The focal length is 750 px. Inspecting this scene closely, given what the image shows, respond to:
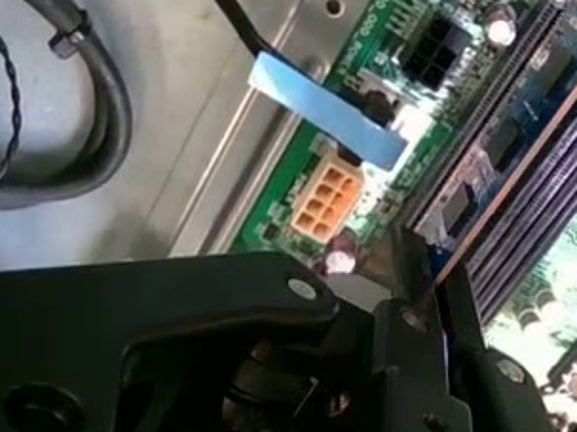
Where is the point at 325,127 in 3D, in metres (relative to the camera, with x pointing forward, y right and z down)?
(0.159, 0.008, -0.018)

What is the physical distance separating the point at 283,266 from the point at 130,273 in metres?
0.028

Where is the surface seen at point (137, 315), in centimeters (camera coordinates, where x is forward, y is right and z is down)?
(9.0, -1.7, 1.2)

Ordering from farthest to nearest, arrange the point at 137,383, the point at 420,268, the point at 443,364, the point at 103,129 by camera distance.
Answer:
the point at 103,129, the point at 420,268, the point at 443,364, the point at 137,383

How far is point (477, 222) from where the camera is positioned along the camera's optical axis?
0.152 m

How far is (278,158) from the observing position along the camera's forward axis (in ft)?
0.600

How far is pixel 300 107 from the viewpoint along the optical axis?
0.161 meters

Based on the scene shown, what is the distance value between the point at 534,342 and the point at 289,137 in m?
0.085

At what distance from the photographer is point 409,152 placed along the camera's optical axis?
17.3cm

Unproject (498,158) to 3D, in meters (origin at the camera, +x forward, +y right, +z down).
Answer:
(0.170, 0.048, -0.013)

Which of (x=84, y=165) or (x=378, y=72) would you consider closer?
(x=378, y=72)

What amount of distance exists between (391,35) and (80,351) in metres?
0.112

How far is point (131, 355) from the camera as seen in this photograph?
0.085 m

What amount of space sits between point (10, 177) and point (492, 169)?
0.394 ft

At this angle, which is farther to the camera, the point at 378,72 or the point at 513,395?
the point at 378,72

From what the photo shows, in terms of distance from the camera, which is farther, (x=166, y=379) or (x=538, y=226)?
(x=538, y=226)

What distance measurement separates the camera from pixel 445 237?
0.163 m

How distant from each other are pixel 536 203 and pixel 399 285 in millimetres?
57

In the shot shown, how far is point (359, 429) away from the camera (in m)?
0.095

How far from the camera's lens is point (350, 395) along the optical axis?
107mm

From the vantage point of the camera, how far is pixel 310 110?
0.160m

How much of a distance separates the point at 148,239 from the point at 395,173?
72mm

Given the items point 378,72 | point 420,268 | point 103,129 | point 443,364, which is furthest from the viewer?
point 103,129
